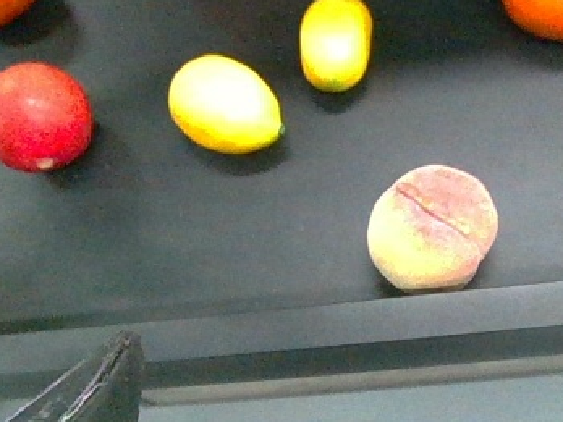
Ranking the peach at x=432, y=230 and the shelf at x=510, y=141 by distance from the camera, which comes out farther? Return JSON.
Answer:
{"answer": "shelf"}
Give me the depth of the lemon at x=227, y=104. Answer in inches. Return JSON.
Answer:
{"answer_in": 17.9}
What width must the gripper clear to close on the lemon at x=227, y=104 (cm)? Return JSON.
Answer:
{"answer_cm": 8.3}
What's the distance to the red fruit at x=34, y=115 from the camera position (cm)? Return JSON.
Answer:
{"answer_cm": 46.1}
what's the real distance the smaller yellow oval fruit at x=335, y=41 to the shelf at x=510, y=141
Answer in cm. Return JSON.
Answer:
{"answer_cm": 14.7}
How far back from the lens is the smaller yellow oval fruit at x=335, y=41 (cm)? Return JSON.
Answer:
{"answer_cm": 47.4}
